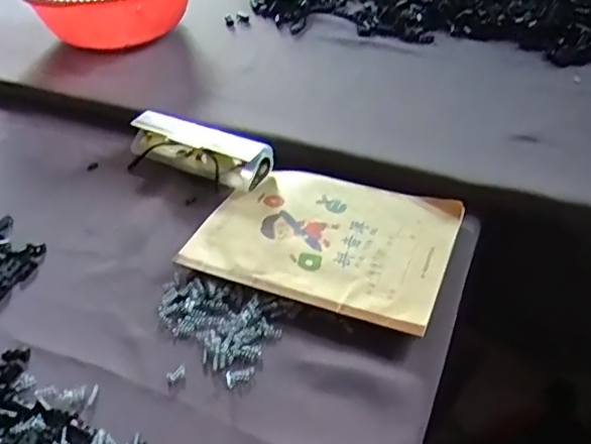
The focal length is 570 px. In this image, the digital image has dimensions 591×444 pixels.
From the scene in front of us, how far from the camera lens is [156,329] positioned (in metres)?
0.434

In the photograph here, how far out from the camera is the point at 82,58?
2.457 ft

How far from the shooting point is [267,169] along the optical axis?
0.551 meters

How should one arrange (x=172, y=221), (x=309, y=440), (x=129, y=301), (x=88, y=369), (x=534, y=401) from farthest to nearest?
1. (x=534, y=401)
2. (x=172, y=221)
3. (x=129, y=301)
4. (x=88, y=369)
5. (x=309, y=440)

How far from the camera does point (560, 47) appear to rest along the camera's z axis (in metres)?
0.683

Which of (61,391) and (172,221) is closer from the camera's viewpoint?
(61,391)

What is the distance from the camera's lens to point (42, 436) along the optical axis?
14.40 inches

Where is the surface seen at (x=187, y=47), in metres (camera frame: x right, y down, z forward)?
(-0.146, -0.235, 0.767)

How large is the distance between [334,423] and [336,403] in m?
0.014

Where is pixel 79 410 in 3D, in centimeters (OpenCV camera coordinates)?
(-14.6, 12.7, 38.5)

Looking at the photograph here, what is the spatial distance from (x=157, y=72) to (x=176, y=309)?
1.254 feet

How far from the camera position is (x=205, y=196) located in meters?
0.542

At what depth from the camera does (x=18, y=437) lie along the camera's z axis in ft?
1.205

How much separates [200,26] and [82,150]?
0.923 ft

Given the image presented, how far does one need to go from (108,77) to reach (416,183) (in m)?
0.415

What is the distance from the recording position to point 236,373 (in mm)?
397

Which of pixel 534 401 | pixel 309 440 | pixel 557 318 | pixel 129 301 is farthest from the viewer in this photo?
pixel 534 401

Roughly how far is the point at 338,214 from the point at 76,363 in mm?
243

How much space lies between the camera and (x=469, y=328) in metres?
0.703

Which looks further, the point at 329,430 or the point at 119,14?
the point at 119,14

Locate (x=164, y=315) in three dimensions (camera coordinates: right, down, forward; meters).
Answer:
(-0.101, 0.072, 0.441)

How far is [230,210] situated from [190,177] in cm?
8.4
